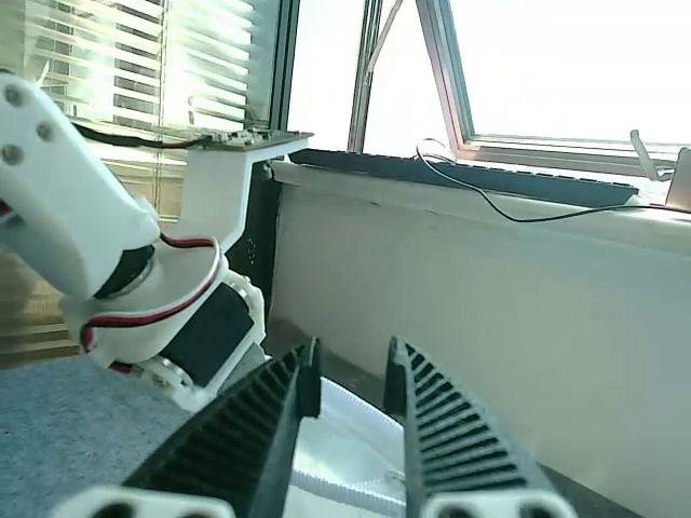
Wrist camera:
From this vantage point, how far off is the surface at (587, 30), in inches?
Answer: 30 inches
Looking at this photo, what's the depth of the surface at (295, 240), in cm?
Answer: 76 centimetres
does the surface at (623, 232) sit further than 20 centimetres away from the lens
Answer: Yes
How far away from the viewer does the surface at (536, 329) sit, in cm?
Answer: 49 centimetres
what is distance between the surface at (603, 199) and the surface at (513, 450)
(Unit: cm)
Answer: 40 centimetres
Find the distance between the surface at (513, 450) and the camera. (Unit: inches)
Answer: 3 inches
